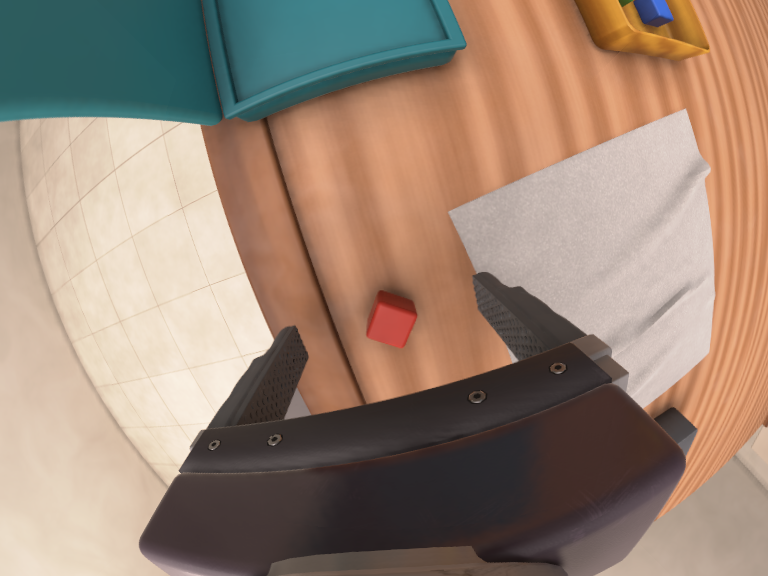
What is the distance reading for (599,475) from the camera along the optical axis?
3.3 cm

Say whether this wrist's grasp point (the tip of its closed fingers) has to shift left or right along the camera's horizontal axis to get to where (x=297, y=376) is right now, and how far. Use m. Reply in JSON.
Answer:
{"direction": "left", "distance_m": 0.050}

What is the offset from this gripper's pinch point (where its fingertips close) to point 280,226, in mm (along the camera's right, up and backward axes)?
(-72, 60, -13)

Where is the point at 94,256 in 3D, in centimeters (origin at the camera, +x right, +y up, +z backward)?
(-130.5, 14.2, -94.6)

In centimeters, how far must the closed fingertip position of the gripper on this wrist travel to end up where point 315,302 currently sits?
5.9

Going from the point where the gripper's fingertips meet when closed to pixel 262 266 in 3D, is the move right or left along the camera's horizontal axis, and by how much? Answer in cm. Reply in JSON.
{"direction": "left", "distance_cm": 8.8}

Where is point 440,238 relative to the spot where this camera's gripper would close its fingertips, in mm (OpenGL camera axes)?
(37, 53, -25)

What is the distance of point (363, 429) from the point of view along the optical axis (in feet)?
0.213

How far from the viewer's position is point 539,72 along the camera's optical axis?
170mm

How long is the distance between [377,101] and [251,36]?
0.318ft

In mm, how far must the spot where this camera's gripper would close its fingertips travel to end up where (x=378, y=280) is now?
41

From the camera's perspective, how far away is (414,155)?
0.630 ft

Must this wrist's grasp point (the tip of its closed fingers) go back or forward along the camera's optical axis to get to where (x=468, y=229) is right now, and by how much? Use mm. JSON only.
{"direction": "forward", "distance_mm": 22}

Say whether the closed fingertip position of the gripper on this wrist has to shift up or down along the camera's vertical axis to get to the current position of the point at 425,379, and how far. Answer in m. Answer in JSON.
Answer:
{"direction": "down", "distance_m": 0.057}

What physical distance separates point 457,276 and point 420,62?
0.488 ft

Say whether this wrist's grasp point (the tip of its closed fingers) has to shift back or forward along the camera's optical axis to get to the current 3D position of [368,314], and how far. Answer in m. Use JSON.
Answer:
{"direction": "forward", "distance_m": 0.041}

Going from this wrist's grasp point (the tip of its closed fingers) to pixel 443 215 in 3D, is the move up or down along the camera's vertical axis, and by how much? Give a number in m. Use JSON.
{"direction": "up", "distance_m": 0.068}

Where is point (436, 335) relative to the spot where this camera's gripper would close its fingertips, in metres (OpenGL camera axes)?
(0.038, -0.018, -0.047)

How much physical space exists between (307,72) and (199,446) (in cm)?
18.8

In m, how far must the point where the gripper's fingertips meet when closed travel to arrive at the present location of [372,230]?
0.063
